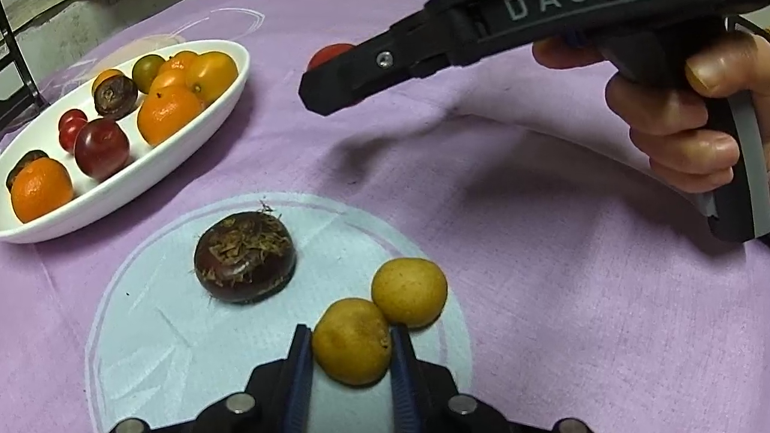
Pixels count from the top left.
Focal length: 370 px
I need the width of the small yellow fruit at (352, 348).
approximately 2.5 centimetres

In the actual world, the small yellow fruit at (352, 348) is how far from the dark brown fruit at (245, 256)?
approximately 5.5 centimetres

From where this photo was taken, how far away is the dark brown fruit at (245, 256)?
approximately 13.6 centimetres

